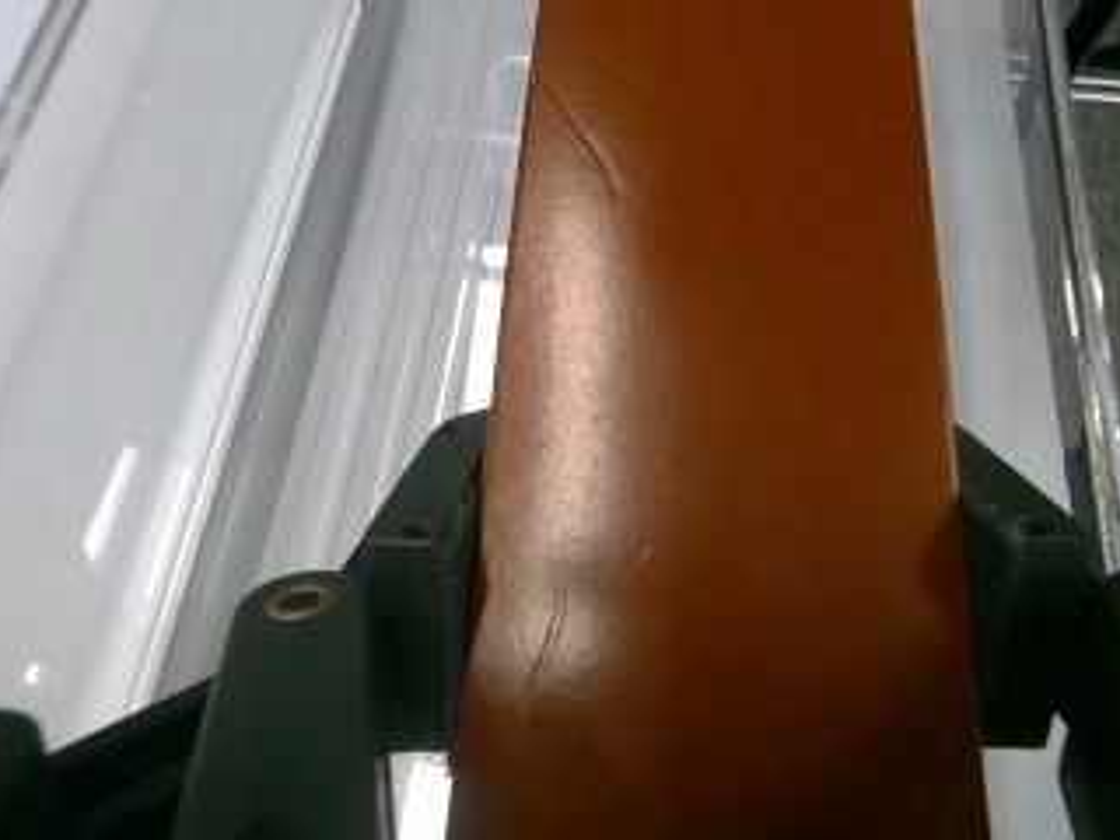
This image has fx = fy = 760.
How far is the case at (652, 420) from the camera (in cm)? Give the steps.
Real size ≈ 4.6 cm
Opposite edges: (491, 420), (950, 420)
Size in the image = 950 - 491 = 459 px
Distance = focal length × real size / size in the image = 760 × 4.6 / 459 = 7.6 cm
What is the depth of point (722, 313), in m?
0.079
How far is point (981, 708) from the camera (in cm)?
7.0
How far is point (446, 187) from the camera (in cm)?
19.5
